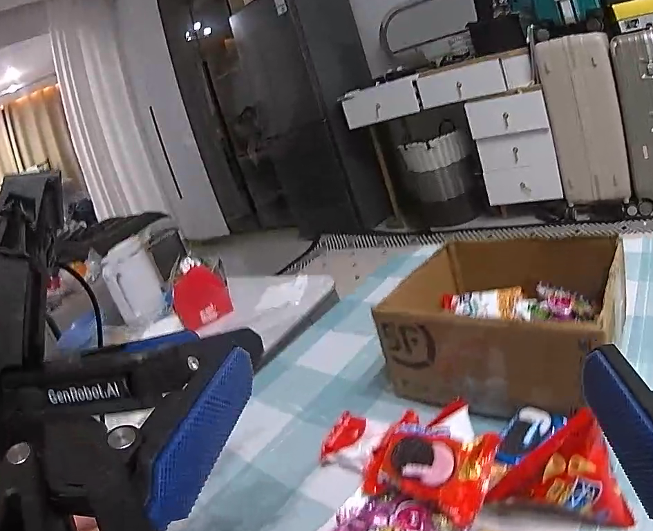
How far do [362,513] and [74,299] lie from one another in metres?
1.417

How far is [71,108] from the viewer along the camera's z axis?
10.685 ft

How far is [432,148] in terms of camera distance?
2074mm

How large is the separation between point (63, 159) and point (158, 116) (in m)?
1.612

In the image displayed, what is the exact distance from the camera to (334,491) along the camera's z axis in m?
0.368

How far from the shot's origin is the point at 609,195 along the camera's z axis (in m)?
1.601

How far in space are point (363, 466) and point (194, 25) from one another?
131.31 inches

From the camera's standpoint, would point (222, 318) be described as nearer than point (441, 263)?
No

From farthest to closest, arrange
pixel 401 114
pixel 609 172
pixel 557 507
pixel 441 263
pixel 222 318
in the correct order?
pixel 401 114 > pixel 609 172 > pixel 222 318 > pixel 441 263 > pixel 557 507

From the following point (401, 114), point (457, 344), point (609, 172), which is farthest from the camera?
point (401, 114)

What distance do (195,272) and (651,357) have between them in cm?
103.2

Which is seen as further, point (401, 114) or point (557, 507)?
point (401, 114)

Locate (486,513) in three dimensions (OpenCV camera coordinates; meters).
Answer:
(0.111, 0.194, 0.270)

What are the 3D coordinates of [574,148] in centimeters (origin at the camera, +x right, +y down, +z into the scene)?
(110.1, -52.1, 161.8)

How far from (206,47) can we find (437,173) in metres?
2.039

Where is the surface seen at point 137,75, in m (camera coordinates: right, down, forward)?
(-1.882, -1.708, 3.448)

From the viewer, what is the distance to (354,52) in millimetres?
2452

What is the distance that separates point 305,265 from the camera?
2.532 metres

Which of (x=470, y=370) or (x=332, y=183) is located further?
(x=332, y=183)

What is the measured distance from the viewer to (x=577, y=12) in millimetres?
1371

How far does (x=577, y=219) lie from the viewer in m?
1.746

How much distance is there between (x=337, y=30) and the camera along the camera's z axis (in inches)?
92.74

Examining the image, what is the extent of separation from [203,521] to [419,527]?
255 millimetres
